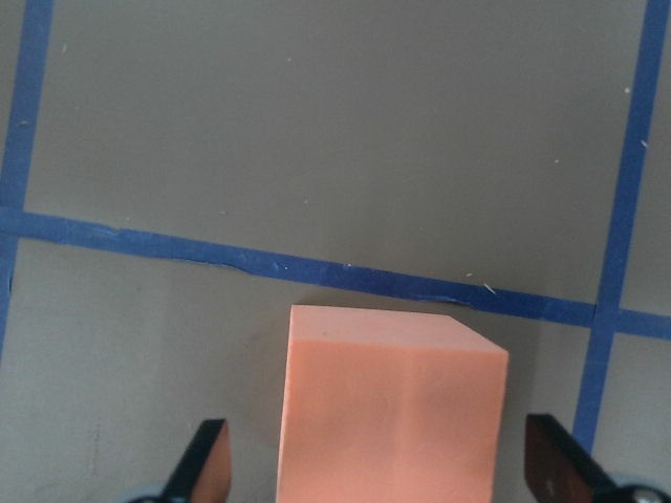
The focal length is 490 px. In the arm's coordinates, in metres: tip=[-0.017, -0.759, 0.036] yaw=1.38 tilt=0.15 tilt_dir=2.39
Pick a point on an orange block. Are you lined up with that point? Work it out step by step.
Orange block: pixel (394, 393)
Spot straight below the gripper: (373, 428)
Gap right in the image ≈ 0.002 m
Gap up in the image ≈ 0.020 m
Image right, in the arm's axes = (cos(yaw), sin(yaw)) = (cos(1.38), sin(1.38)) = (0.190, 0.982)
Image up, in the arm's axes = (-sin(yaw), cos(yaw)) = (-0.982, 0.190)
Move = gap right · image right + gap up · image up = 0.002 · (0.190, 0.982) + 0.020 · (-0.982, 0.190) = (-0.019, 0.006) m
New position = tip + move = (-0.017, -0.759) + (-0.019, 0.006) = (-0.036, -0.753) m
Length of the move = √((-0.019)² + 0.006²) = 0.01992 m
Lined up (within 0.02 m)? 0.01992 < 0.02, so yes
